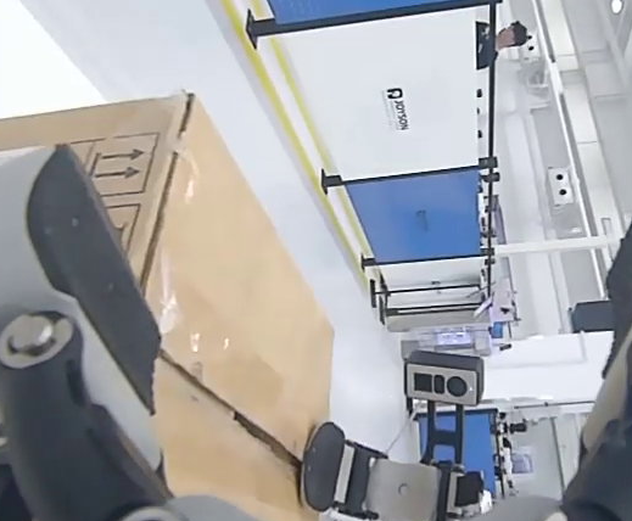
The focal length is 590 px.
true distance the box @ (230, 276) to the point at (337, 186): 3.67 metres.
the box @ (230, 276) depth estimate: 0.32 metres.
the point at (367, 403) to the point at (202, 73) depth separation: 2.82 metres.
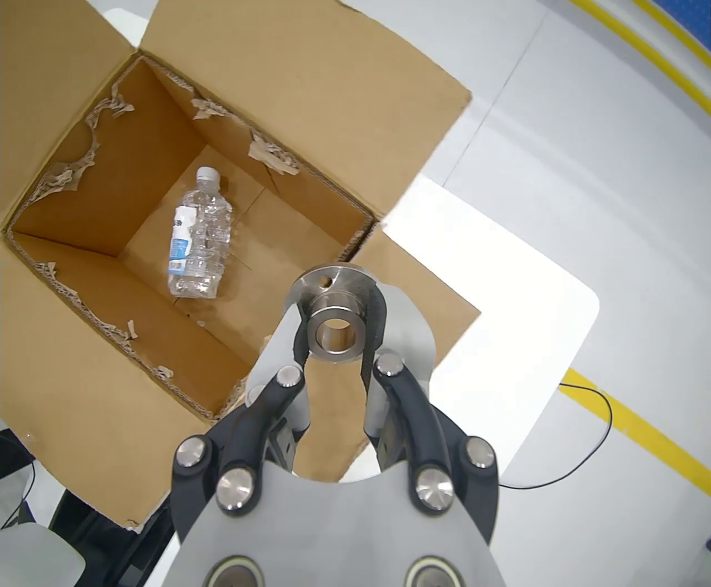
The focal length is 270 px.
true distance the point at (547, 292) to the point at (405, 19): 1.36 metres.
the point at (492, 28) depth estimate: 1.09 metres.
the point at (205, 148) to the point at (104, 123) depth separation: 0.14 metres.
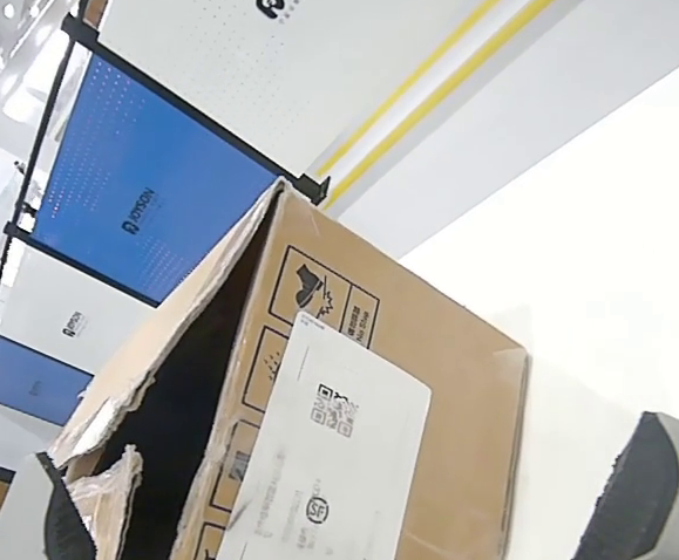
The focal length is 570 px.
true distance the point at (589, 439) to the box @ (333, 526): 0.13 metres.
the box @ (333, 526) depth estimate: 0.20 metres.
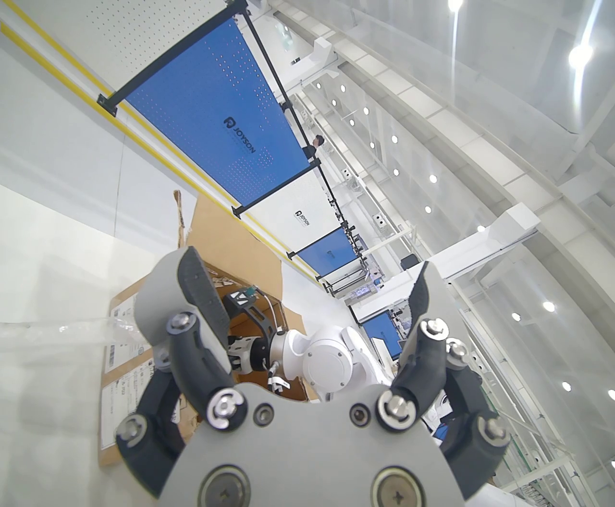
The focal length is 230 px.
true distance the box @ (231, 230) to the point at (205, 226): 0.07 metres.
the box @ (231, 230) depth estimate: 0.46 metres.
